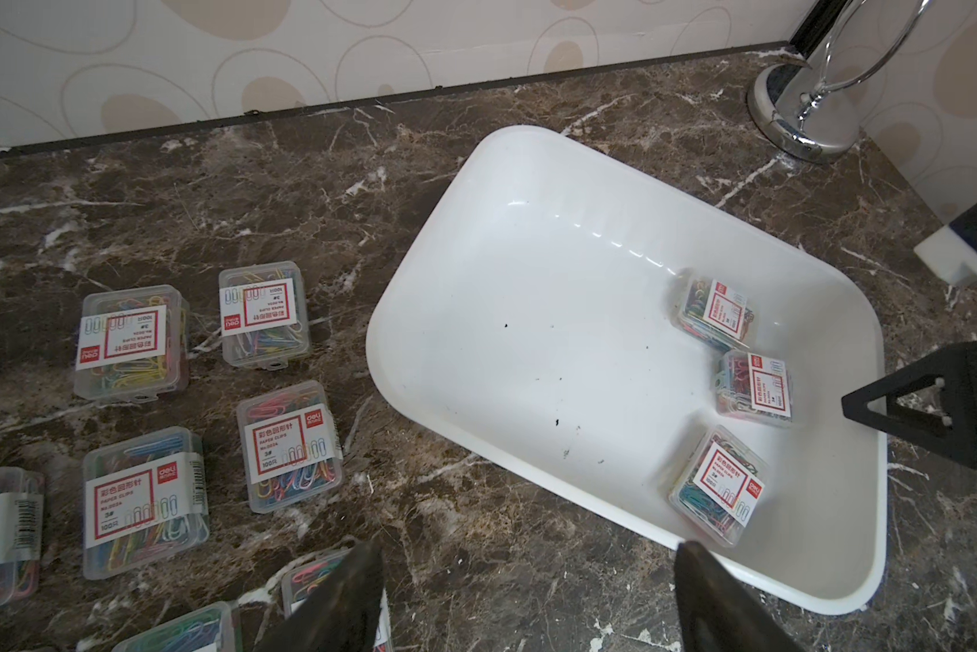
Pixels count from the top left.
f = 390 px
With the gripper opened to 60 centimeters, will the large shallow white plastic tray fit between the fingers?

Yes

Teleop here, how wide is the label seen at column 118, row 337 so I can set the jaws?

Around 3.3 centimeters

